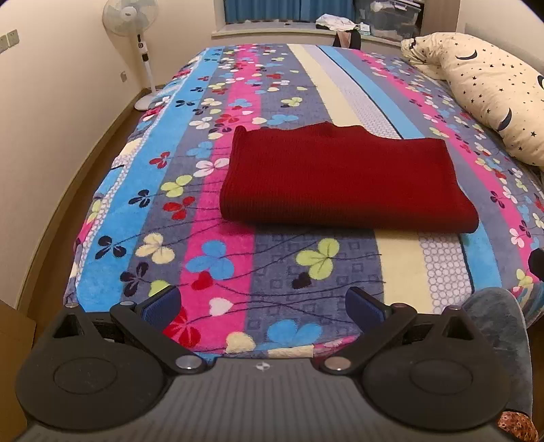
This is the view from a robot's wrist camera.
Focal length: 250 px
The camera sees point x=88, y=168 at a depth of 136 centimetres.
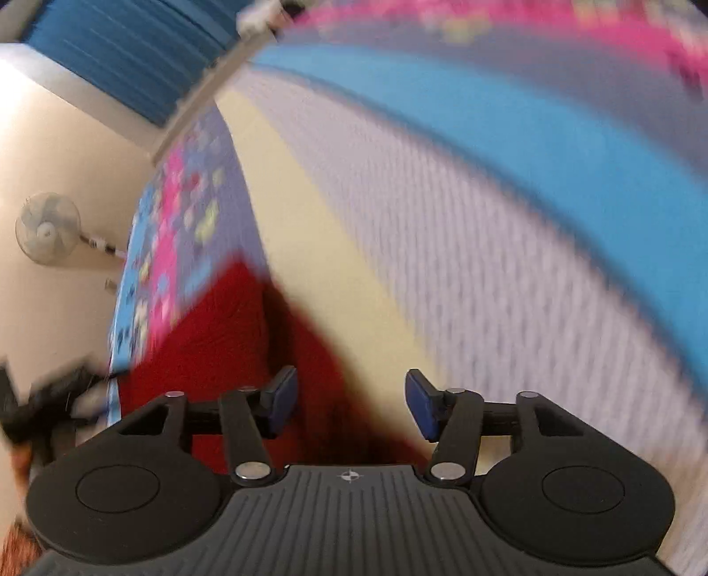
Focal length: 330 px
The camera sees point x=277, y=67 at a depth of 74 centimetres.
